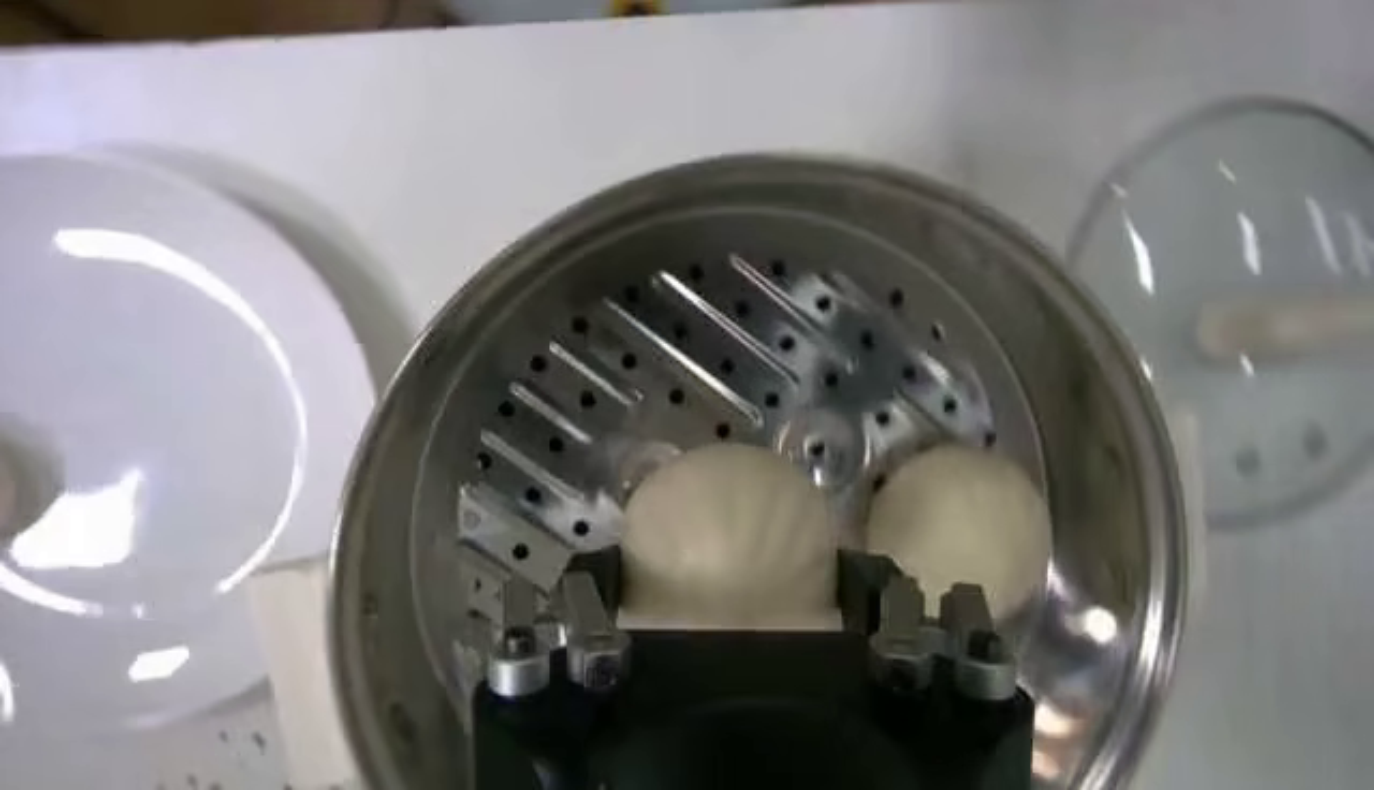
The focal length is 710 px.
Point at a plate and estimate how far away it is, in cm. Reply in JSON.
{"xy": [187, 393], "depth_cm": 40.7}
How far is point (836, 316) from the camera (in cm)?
30.2
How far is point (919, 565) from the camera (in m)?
0.279
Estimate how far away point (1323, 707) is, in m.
0.528
